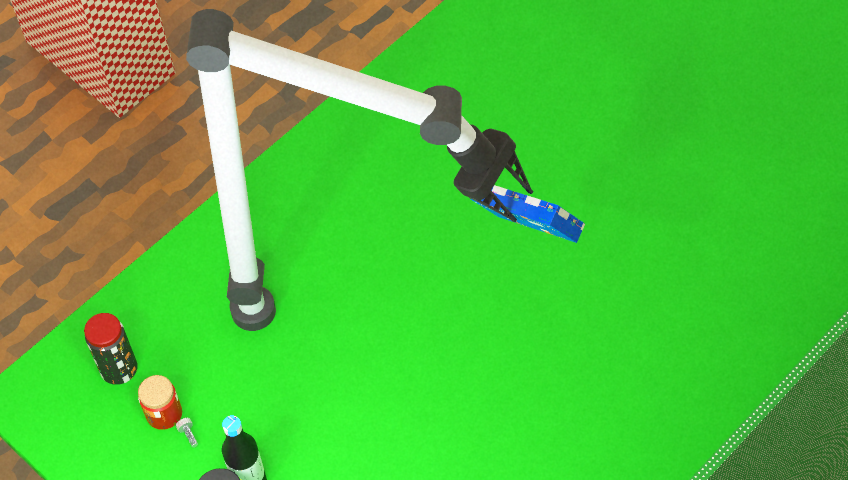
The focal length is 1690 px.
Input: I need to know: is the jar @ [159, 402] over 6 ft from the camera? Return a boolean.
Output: true
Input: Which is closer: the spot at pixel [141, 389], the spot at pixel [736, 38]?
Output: the spot at pixel [141, 389]
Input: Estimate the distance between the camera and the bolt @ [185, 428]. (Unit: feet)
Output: 9.9 ft
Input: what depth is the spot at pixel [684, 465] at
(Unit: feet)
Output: 9.7 ft
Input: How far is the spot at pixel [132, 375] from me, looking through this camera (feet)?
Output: 10.1 ft
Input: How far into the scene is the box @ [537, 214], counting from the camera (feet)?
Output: 9.0 ft
